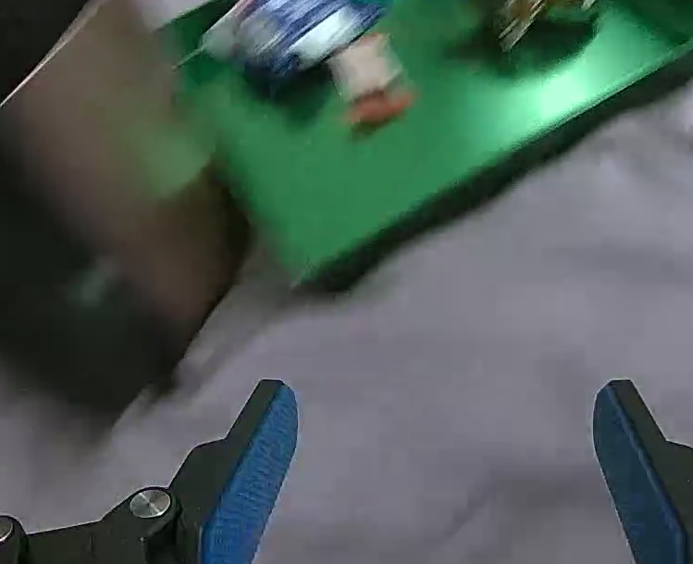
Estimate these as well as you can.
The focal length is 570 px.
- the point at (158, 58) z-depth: 7.2 inches
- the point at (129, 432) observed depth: 8.1 inches
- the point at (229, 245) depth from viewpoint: 9.7 inches
